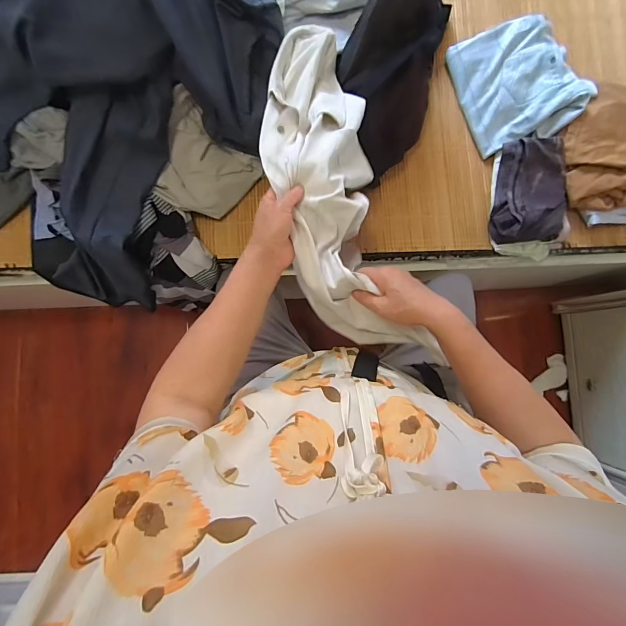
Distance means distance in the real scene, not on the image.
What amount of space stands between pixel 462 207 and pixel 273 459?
0.67 metres

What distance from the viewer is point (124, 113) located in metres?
0.59

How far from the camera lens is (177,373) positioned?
1.326 ft

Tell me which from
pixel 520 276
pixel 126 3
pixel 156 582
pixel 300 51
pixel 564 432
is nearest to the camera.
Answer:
pixel 156 582

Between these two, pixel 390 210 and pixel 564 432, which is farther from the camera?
pixel 390 210

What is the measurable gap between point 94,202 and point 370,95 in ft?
1.65

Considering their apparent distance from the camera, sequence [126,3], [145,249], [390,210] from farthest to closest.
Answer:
[390,210]
[145,249]
[126,3]

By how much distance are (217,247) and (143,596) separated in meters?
0.61

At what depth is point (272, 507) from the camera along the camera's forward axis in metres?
0.25

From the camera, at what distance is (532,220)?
69.8cm

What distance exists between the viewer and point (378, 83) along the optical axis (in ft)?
2.08

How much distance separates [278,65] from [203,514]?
0.62 metres

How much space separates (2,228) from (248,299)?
0.59 meters

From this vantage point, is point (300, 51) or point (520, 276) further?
point (520, 276)

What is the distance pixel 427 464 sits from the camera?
0.989 feet

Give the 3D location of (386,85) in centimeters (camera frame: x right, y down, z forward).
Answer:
(12.9, -39.9, 64.3)

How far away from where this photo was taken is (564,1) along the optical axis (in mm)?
809

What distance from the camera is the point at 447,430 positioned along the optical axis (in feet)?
1.09

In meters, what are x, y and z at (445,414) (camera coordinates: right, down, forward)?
(0.129, 0.099, 0.358)

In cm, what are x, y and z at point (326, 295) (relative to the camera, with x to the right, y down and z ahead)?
(1.8, -2.3, 48.8)

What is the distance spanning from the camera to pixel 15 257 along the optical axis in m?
0.70

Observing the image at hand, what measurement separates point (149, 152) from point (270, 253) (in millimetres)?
347

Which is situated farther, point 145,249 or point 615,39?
point 615,39
